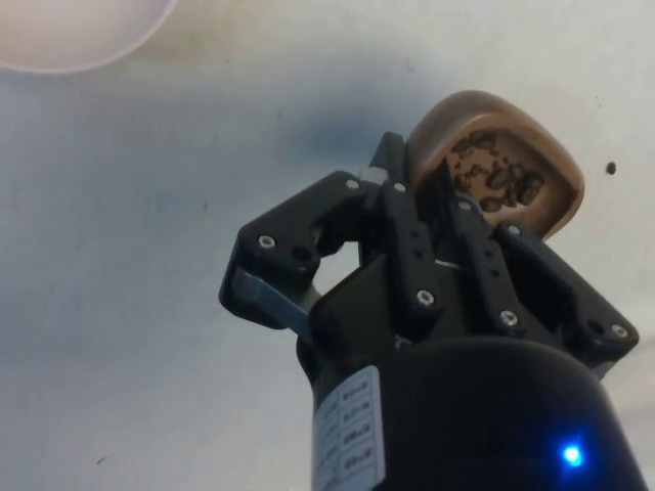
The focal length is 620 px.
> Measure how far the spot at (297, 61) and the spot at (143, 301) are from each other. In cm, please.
18.3 cm
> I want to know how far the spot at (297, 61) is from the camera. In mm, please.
319 mm
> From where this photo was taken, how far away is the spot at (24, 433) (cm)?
45.8 cm
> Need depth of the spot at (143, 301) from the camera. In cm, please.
40.0 cm
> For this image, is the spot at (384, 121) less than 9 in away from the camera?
no
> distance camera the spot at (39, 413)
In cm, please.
44.8 cm
